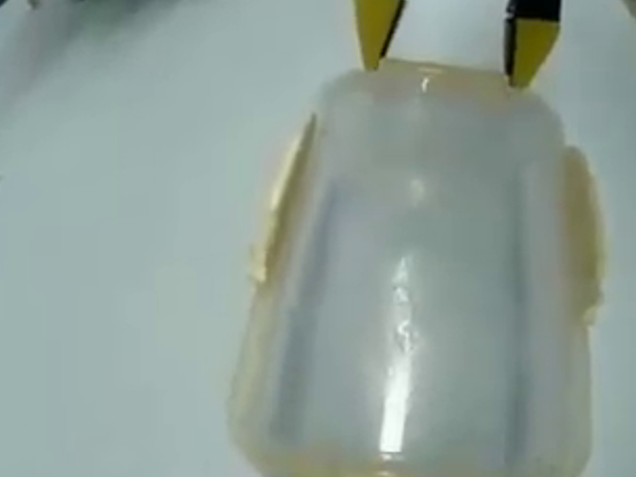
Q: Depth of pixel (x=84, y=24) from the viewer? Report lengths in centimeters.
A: 47.5 cm.
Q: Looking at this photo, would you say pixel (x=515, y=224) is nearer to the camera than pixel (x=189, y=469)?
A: Nope.
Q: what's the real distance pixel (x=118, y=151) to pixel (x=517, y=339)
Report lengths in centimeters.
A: 29.2 cm.
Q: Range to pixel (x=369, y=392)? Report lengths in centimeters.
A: 17.3 cm.
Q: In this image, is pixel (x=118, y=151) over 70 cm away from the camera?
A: Nope.
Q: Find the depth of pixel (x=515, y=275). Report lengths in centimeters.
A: 19.8 cm.
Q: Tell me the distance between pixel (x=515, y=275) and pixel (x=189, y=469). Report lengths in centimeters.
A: 18.2 cm.
